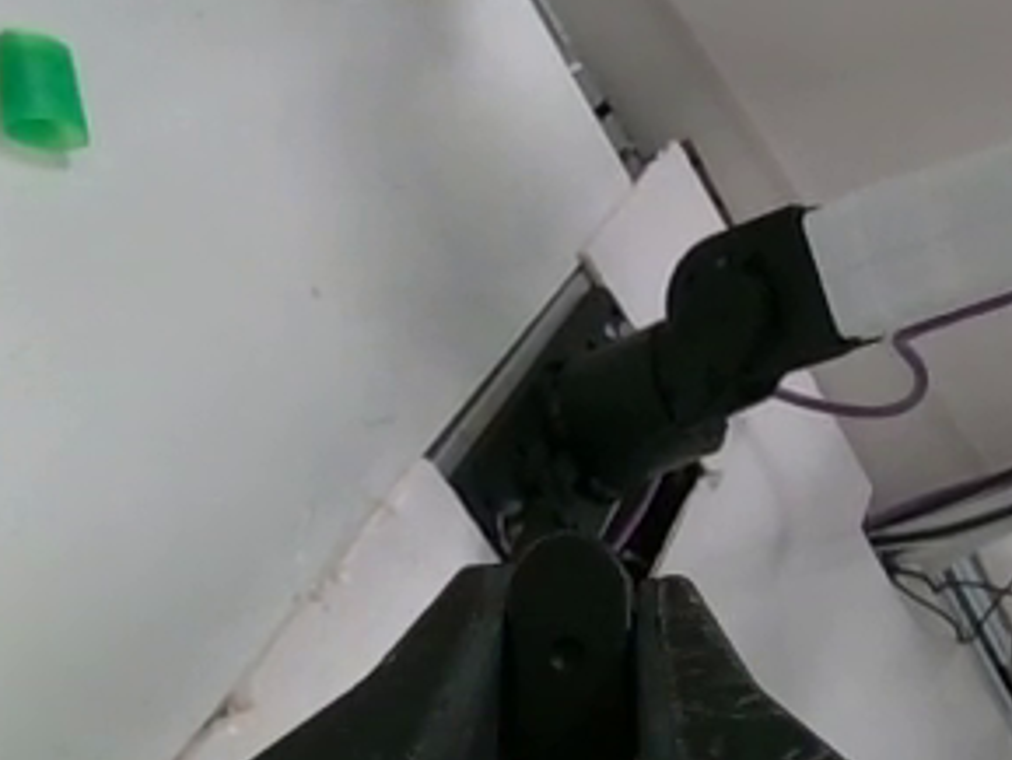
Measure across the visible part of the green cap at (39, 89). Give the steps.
Physical span ≈ 3.6 cm
Edge pixels: (36, 34), (43, 153)
Span in the image = sqrt((43 - 36)^2 + (153 - 34)^2) = 119 px
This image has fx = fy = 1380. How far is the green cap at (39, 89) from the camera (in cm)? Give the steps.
Depth = focal length * physical span / span in the image = 1380 * 3.6 / 119 = 41.7 cm
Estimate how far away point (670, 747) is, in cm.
9.4
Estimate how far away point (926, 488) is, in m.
0.937
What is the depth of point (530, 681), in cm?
12.8
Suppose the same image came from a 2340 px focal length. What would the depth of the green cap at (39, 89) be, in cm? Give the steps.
Depth = focal length * physical span / span in the image = 2340 * 3.6 / 119 = 70.8 cm
